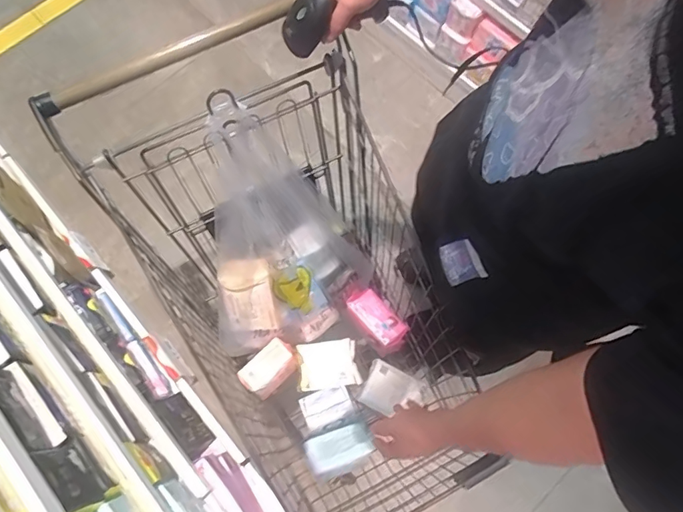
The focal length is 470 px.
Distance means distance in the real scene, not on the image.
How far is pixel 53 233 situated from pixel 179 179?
0.774m

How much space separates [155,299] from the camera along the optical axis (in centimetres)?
155.0

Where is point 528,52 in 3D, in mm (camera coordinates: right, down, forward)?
(154, -169, 401)

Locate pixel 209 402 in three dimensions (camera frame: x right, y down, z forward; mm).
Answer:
(-400, 440, 1385)

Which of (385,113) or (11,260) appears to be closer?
(11,260)

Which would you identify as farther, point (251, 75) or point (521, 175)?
point (251, 75)

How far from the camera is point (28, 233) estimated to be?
117.9 centimetres

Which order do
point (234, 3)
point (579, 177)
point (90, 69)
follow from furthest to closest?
point (234, 3) → point (90, 69) → point (579, 177)

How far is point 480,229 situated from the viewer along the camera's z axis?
1.613ft

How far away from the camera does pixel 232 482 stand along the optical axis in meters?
1.144

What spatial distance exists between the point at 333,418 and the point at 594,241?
689 millimetres

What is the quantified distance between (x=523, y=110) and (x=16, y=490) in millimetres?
624

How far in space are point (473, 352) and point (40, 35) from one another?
6.494 feet

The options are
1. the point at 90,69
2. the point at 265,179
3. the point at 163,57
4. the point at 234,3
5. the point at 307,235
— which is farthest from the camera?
the point at 234,3

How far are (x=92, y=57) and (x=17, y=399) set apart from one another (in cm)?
155.5

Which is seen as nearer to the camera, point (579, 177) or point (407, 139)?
point (579, 177)

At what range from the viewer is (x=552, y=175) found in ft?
1.073

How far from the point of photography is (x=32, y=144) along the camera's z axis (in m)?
1.578

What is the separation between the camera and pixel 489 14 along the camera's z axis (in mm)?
1505

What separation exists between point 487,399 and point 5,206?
4.236 feet

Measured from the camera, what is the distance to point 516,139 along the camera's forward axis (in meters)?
0.394

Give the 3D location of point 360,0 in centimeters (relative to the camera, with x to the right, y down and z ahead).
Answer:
(2.5, -35.7, 65.5)

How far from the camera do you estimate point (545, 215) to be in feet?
1.116
